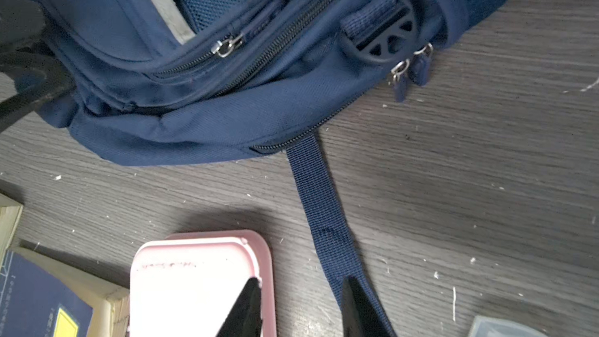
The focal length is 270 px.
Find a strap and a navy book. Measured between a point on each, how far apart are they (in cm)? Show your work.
Strap: at (332, 236), depth ~ 17.2 cm
Navy book: at (37, 324), depth ~ 20.4 cm
Difference in the image plane ~ 23.1 cm
Depth difference = 20.4 - 17.2 = 3.2 cm
Straight-line distance = sqrt(difference in the image plane**2 + depth difference**2) = sqrt(23.1**2 + 3.2**2) = 23.3 cm
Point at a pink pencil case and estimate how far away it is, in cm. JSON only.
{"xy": [191, 271], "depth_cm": 16.1}
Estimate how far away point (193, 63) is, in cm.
14.6
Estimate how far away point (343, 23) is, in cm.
12.3
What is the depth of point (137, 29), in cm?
15.3
